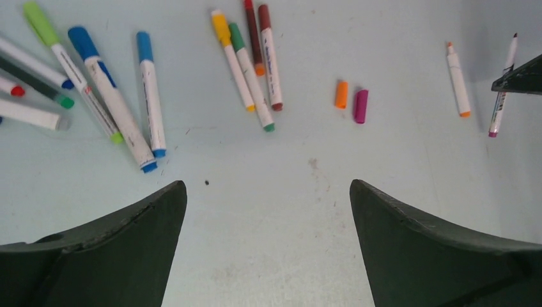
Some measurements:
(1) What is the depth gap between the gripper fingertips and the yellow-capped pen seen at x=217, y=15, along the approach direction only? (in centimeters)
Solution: 21.2
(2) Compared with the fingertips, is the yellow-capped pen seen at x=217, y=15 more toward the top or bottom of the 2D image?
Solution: top
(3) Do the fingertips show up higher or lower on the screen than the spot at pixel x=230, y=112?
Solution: lower
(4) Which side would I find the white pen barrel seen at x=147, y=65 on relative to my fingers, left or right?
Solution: left
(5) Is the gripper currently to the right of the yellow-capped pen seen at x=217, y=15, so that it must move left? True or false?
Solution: true
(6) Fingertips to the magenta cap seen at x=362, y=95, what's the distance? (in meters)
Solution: 0.228
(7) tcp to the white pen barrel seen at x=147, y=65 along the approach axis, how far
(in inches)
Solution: 5.8
